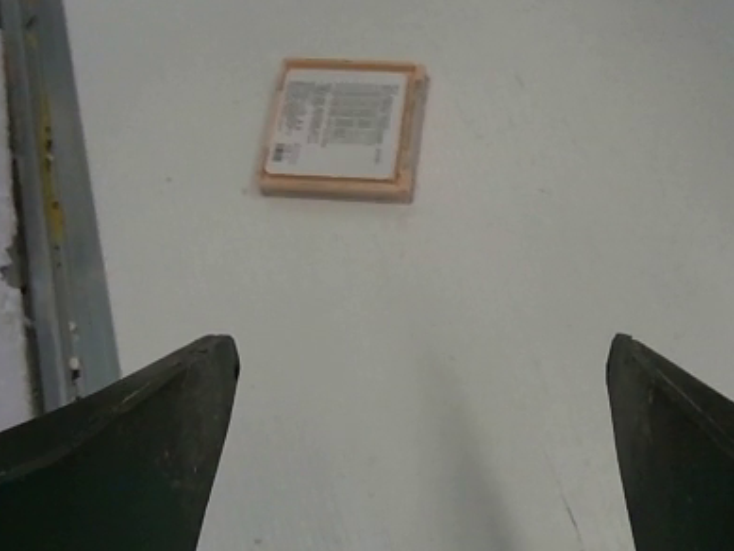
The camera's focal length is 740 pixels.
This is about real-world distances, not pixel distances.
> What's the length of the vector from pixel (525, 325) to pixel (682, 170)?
about 10.3 centimetres
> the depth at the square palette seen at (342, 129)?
about 34.3 centimetres
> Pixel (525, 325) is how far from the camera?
about 30.2 centimetres
